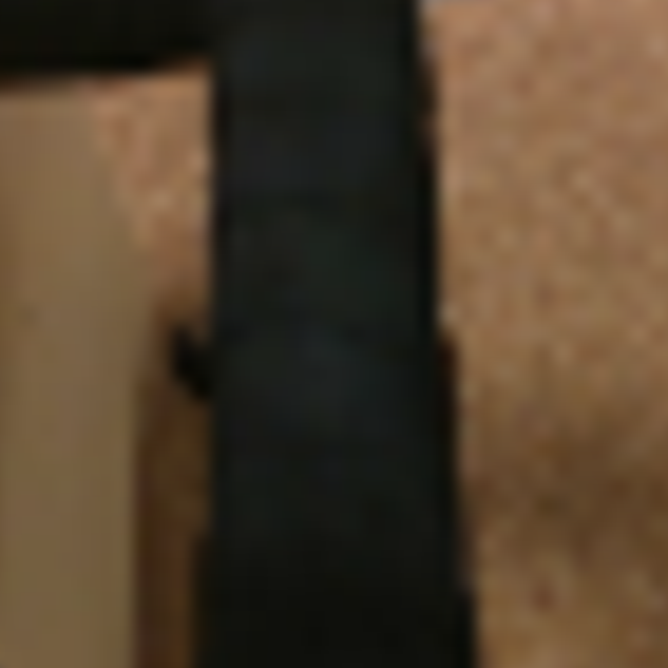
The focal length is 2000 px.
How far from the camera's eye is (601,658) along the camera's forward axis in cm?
37.6

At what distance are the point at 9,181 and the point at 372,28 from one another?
12.0 cm

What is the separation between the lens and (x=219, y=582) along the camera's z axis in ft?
0.671

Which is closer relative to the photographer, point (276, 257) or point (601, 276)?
point (276, 257)

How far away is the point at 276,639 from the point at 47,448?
16.6 centimetres

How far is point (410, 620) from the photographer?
20.1 centimetres

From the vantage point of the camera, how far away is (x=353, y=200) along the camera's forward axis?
239mm

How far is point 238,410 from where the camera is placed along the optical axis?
22.1 cm

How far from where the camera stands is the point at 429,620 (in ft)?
0.661

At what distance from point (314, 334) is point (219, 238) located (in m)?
0.021

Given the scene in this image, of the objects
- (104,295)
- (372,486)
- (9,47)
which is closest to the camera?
(372,486)

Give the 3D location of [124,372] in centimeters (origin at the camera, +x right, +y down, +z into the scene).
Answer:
(-4.4, 0.8, 42.3)

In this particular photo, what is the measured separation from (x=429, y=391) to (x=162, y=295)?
0.245 meters

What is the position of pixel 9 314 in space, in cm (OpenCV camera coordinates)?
(-5.5, -0.3, 34.9)

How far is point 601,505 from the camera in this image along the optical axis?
0.400 meters

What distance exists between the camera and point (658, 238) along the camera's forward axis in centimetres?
44.5

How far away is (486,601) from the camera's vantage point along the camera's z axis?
0.391 metres

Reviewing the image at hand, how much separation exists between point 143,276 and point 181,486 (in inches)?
2.11

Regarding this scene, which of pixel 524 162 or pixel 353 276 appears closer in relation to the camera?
pixel 353 276

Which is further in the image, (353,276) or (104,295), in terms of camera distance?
(104,295)

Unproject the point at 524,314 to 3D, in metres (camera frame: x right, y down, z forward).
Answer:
(0.042, -0.004, 0.438)

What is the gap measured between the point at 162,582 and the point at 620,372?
0.105m

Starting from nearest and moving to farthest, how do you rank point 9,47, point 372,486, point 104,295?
point 372,486
point 9,47
point 104,295
